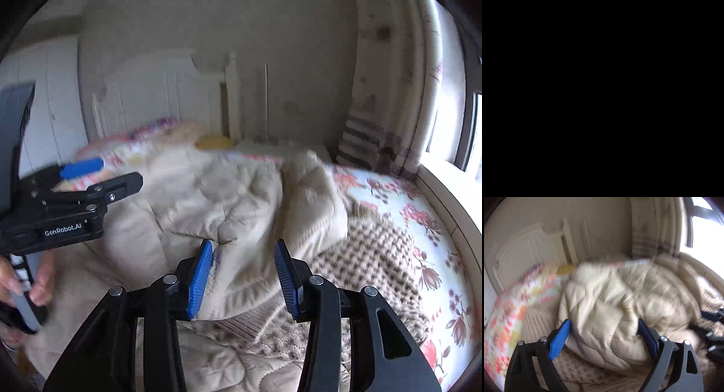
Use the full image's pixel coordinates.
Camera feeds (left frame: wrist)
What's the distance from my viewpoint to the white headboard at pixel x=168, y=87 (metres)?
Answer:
1.053 m
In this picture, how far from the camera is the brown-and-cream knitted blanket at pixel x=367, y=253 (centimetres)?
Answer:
17.9 cm
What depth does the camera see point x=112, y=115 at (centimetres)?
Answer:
128.5 cm
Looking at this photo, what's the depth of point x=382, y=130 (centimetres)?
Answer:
52.7 cm
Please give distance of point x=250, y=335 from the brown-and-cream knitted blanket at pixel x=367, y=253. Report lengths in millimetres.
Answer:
161 mm
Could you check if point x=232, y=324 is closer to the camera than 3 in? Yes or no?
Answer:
No
